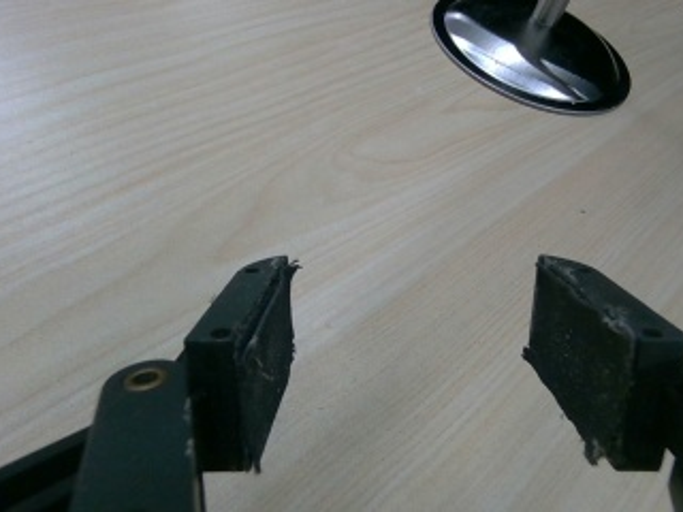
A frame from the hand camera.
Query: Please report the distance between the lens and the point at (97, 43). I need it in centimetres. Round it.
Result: 24 centimetres
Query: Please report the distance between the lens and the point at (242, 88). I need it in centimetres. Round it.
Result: 24 centimetres
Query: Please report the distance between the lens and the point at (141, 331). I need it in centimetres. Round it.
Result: 16 centimetres
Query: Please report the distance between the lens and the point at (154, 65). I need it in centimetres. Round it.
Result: 24 centimetres
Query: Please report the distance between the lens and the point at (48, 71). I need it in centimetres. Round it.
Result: 23 centimetres
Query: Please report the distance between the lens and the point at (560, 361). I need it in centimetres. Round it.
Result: 9 centimetres
